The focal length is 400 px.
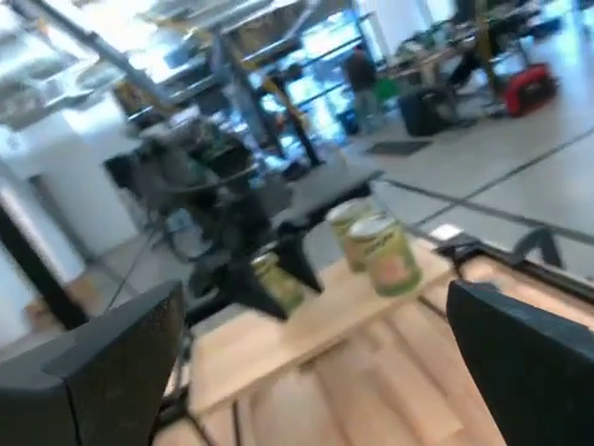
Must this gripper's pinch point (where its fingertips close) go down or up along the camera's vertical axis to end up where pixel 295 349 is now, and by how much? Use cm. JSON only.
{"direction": "down", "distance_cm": 14.9}

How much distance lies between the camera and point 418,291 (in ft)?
1.766

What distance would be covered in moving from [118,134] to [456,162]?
4.146m

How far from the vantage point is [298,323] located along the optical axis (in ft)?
1.924

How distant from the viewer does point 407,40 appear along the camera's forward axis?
5.277 meters

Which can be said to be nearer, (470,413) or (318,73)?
(470,413)

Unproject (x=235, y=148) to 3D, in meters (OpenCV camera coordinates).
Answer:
(-0.070, -0.085, 0.455)

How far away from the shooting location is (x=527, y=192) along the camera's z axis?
278.9cm

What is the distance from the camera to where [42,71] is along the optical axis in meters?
4.150

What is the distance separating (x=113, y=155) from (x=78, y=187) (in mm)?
616

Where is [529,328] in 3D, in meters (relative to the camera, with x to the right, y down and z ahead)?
(0.045, 0.021, 0.079)

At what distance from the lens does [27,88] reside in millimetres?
4299

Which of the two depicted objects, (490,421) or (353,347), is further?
(353,347)

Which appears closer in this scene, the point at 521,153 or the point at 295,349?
the point at 295,349

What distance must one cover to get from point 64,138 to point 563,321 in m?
5.916

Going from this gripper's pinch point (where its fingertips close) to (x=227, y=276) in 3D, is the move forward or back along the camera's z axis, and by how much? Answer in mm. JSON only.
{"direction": "forward", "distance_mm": 301}

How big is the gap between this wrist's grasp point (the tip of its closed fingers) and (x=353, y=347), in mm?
653

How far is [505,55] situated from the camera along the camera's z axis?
4.653 m

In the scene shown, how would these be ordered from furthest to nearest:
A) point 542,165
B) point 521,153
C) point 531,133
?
point 531,133, point 521,153, point 542,165

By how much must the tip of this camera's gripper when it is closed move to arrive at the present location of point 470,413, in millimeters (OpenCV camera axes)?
(211, 219, 398)

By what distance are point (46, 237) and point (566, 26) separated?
7.003 meters

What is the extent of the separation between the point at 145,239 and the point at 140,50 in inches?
94.55

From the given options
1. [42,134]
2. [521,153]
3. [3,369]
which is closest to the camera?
[3,369]

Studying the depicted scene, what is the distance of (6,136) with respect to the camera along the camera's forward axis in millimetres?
4746

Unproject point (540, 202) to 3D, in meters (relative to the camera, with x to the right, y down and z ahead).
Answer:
(1.547, -0.129, 2.604)

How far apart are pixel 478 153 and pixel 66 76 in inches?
182.82

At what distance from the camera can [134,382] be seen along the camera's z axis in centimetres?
7.6
